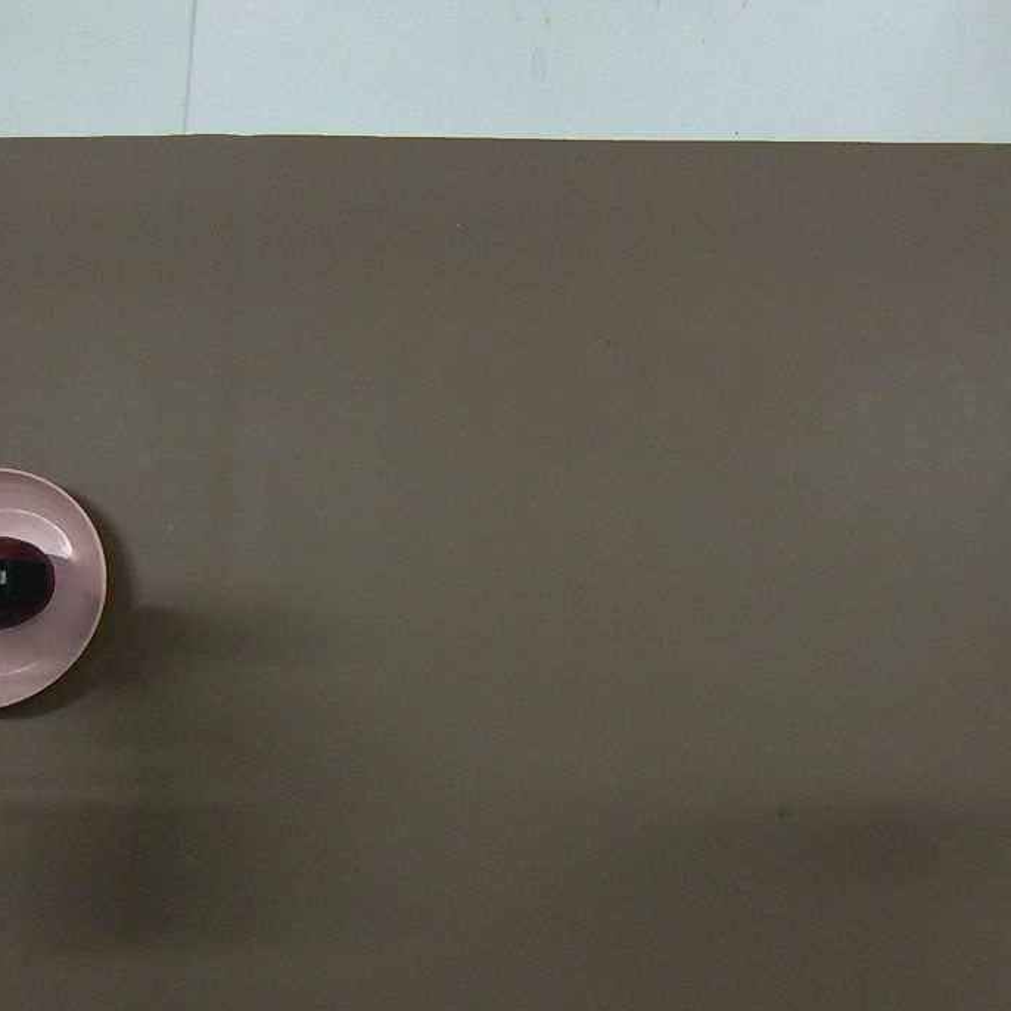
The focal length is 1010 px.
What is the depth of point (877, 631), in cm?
87.1
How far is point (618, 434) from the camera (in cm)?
89.3
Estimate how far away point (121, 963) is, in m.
0.814
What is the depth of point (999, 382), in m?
0.900
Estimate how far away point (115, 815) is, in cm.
83.0
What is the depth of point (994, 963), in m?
0.835
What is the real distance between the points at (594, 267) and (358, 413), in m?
0.250
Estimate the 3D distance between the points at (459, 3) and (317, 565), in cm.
54.8
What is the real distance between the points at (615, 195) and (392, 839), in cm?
60.1
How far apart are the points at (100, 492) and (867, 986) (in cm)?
77.2
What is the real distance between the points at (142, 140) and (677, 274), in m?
0.506
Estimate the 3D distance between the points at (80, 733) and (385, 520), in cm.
30.7
